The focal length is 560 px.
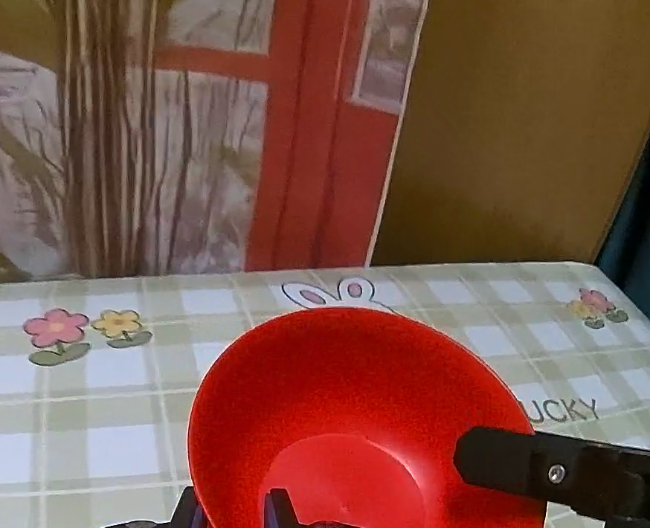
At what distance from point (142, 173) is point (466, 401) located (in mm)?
262

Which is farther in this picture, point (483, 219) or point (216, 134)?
point (483, 219)

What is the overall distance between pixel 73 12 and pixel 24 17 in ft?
0.100

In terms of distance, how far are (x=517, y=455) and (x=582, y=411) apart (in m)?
0.200

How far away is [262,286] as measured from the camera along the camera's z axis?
0.394 metres

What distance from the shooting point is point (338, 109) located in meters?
0.389

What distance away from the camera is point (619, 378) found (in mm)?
395

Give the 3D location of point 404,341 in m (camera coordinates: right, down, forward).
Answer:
(0.033, 0.031, 0.233)

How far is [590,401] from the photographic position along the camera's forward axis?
1.190 ft

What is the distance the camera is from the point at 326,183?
42.0 cm

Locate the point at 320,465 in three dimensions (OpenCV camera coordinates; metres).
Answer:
(-0.001, 0.079, 0.216)

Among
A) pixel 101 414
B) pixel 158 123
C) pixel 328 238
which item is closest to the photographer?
pixel 101 414

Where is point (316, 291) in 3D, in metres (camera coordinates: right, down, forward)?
(-0.006, 0.019, 0.399)

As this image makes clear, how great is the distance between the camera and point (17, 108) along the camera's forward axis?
315 mm

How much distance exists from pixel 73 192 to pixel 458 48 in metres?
0.294

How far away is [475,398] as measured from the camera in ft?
0.745

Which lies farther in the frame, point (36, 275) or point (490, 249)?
point (490, 249)

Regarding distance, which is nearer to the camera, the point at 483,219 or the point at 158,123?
the point at 158,123

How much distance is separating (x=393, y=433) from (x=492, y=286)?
261 mm

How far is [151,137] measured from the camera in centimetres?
35.9

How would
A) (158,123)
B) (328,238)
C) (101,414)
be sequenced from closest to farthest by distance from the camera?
(101,414)
(158,123)
(328,238)

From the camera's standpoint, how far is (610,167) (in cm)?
50.2

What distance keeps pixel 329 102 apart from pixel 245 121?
0.059 metres
